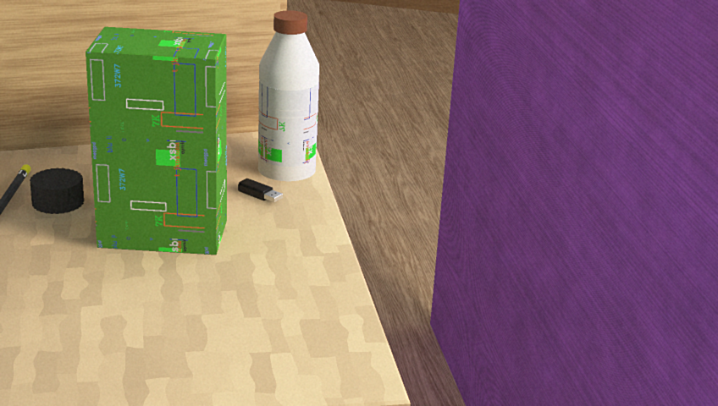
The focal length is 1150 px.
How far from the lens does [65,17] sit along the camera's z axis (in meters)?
1.060

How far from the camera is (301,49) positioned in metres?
1.026

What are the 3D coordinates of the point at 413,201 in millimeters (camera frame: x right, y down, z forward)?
(120, -3, 2534)

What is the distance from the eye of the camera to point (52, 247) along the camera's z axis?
93.7cm

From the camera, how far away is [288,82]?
1.027 meters

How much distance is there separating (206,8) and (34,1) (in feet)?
0.519

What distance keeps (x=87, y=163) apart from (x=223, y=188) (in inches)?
7.65

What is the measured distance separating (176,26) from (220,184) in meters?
0.230

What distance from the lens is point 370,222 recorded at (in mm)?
2434

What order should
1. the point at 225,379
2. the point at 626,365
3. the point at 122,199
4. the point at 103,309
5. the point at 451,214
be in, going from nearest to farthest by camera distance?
the point at 225,379 < the point at 103,309 < the point at 122,199 < the point at 626,365 < the point at 451,214

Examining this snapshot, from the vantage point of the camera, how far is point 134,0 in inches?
42.24

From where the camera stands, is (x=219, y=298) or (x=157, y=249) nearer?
(x=219, y=298)

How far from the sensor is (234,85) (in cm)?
114.2

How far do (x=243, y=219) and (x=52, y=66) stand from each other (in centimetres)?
24.8

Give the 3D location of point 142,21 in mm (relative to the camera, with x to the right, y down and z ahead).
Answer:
(-204, -171, 1084)

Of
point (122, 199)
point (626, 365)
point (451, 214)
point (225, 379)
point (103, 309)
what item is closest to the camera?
point (225, 379)

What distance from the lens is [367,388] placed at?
2.574 feet

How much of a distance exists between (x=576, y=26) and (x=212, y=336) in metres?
0.694

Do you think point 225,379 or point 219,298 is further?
point 219,298

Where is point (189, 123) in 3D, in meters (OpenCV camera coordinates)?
(-0.131, -0.061, 0.887)

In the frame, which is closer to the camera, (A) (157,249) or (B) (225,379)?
(B) (225,379)

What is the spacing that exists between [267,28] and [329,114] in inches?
72.36

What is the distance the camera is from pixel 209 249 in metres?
0.936
